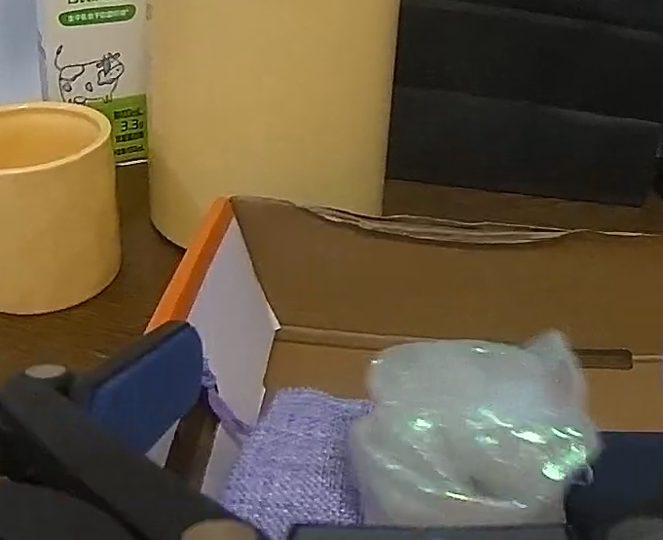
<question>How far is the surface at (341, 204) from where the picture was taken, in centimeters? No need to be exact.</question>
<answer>39 cm.</answer>
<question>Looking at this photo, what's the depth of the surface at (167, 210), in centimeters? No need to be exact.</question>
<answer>40 cm.</answer>
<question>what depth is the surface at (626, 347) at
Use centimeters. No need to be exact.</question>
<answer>33 cm.</answer>
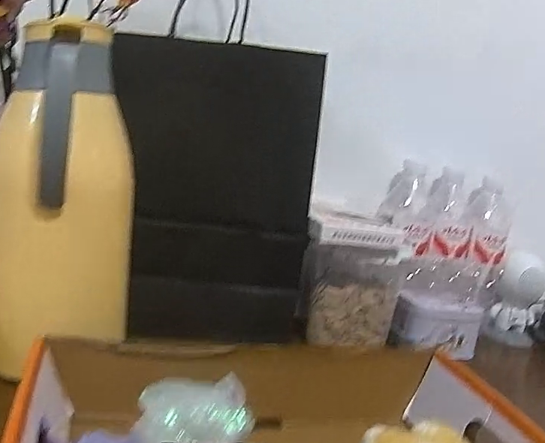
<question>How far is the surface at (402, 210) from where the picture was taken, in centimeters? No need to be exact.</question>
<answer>74 cm.</answer>
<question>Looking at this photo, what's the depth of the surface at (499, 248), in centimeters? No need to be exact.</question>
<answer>74 cm.</answer>
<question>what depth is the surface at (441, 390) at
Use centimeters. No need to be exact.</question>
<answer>44 cm.</answer>
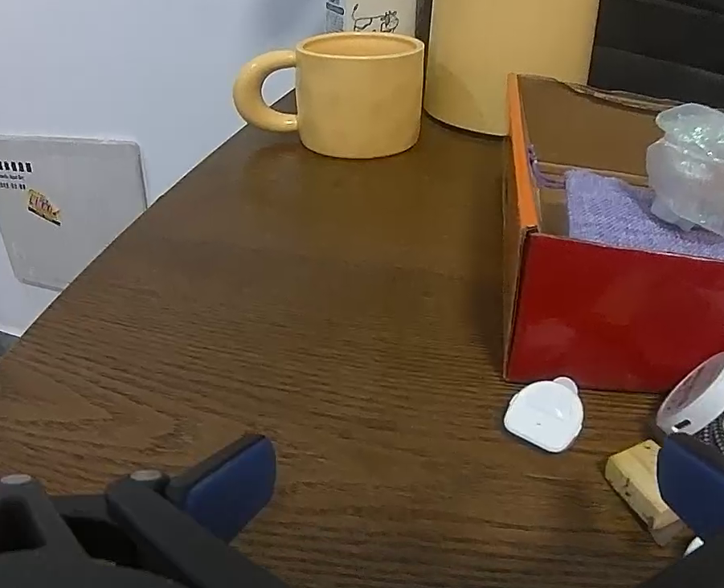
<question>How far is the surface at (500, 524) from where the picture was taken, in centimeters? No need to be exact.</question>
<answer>19 cm.</answer>
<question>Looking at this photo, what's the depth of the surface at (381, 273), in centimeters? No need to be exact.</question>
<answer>31 cm.</answer>
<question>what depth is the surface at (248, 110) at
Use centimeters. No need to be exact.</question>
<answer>44 cm.</answer>
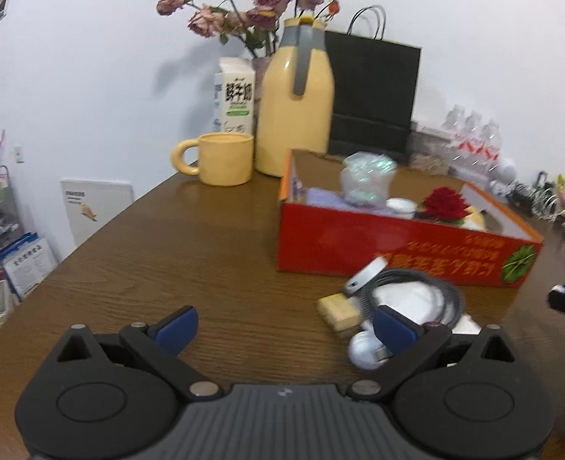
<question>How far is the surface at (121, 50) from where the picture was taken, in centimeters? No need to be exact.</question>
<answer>65 cm.</answer>
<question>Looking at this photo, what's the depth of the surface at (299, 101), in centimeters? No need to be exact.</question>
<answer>44 cm.</answer>
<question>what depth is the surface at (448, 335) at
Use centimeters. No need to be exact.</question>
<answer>8 cm.</answer>
